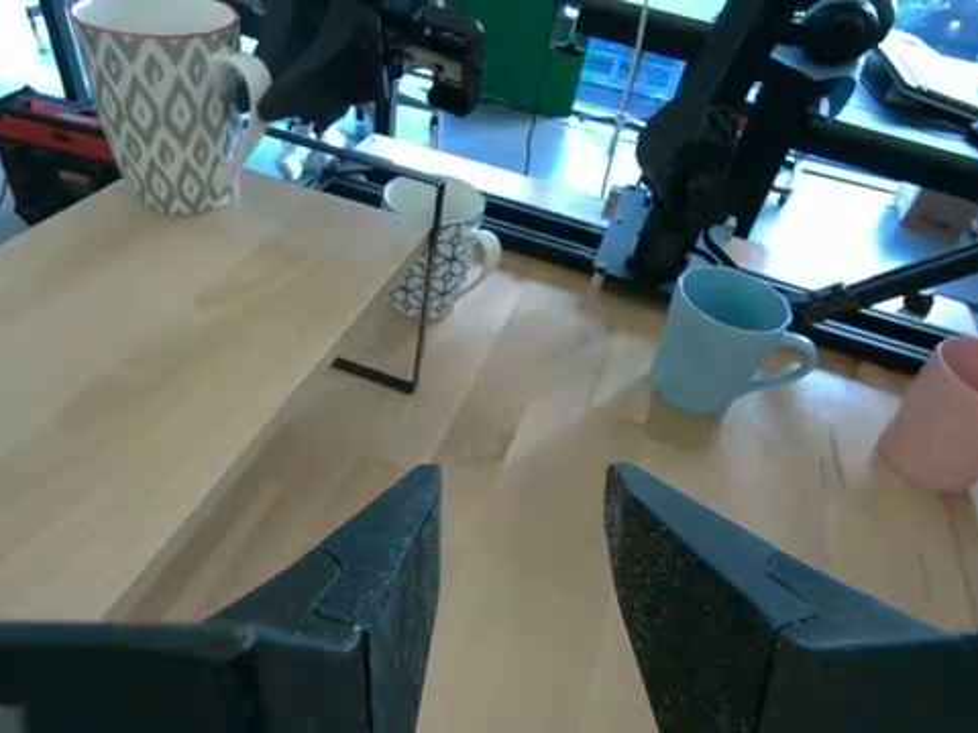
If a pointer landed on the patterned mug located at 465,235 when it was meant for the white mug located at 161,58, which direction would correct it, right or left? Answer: left
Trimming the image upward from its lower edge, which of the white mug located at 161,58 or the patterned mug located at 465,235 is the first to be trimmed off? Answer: the patterned mug
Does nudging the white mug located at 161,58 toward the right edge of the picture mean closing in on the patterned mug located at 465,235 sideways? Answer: yes
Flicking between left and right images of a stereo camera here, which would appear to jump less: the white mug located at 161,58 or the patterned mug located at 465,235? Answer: the patterned mug
